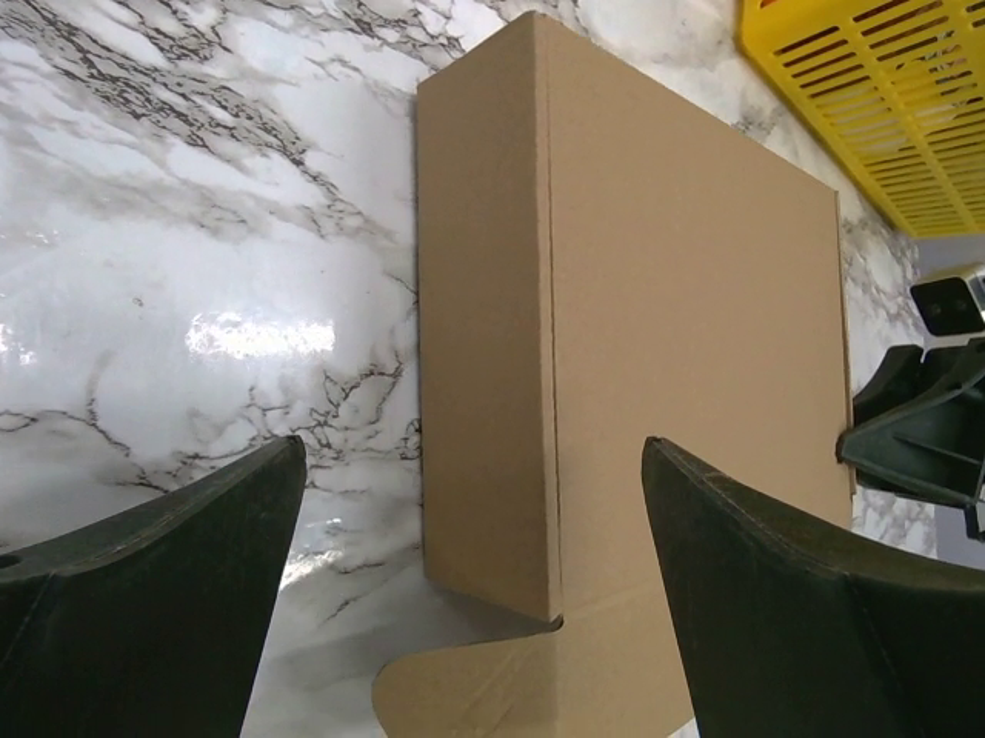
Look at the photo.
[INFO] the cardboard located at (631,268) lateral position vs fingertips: right 0.053 m
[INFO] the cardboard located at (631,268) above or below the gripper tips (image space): above
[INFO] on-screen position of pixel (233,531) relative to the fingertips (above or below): below
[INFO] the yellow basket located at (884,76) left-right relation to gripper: right
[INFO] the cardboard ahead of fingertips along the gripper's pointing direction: 0.081 m
